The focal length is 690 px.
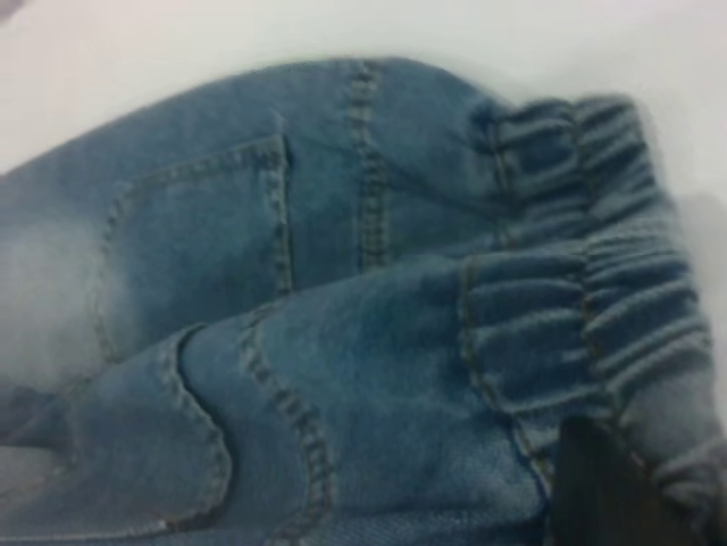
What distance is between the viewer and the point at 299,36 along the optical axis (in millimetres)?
269

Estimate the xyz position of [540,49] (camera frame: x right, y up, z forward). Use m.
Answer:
(0.056, 0.071, 0.215)

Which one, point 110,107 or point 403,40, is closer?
point 403,40

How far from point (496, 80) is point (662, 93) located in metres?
0.051

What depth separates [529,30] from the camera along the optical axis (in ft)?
0.712

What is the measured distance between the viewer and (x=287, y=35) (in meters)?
0.272

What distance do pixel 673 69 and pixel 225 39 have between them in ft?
0.587

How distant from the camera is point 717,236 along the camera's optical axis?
18.6 centimetres

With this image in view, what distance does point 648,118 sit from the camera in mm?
198

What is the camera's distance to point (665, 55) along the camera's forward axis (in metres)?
0.195

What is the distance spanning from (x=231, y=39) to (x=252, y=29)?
1.2cm

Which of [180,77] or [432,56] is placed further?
[180,77]

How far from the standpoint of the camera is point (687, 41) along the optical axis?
0.192 meters

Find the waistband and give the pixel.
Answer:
(592, 317)

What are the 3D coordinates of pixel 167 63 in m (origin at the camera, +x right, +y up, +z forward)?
(-0.085, 0.097, 0.313)

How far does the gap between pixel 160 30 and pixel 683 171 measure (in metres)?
0.234

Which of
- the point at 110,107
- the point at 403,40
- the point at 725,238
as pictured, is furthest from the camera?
the point at 110,107

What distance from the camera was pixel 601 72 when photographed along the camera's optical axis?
204mm
